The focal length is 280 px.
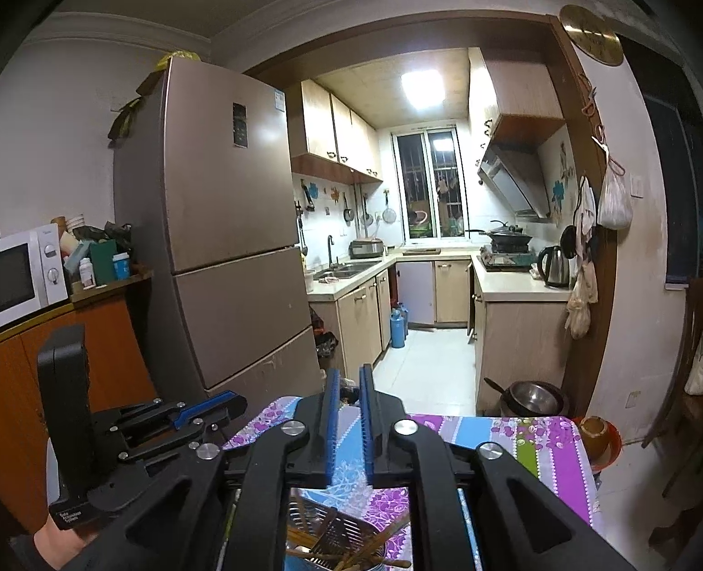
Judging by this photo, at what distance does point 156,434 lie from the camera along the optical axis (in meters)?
0.150

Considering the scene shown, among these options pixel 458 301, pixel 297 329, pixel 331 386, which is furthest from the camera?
pixel 458 301

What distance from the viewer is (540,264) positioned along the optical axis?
3.988 feet

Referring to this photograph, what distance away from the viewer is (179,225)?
629 millimetres

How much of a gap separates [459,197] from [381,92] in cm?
155.3

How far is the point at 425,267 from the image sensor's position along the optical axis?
2.745 m

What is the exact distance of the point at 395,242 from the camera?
127.51 inches

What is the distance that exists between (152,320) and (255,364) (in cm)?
40.7

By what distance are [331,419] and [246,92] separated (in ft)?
3.542

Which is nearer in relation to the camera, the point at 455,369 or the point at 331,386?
the point at 331,386

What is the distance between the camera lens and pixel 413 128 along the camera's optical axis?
2.871 meters

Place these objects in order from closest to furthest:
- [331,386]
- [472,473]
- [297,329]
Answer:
[472,473] < [331,386] < [297,329]

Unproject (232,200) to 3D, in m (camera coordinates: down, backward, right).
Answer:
(-0.270, -0.787, -0.368)

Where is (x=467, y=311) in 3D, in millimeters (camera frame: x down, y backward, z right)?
(258, -2654, 1180)

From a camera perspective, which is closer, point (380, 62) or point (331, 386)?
point (331, 386)

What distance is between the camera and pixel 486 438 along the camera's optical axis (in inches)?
18.05

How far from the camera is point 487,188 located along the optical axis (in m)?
2.682

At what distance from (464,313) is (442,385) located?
1.054 metres

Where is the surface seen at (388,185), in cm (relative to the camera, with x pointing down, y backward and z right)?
(-117.0, -310.9, 43.4)

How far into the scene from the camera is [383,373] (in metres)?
2.150

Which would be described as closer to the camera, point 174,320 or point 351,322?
point 174,320

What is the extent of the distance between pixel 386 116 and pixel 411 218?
1242 mm

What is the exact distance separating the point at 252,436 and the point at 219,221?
599 mm
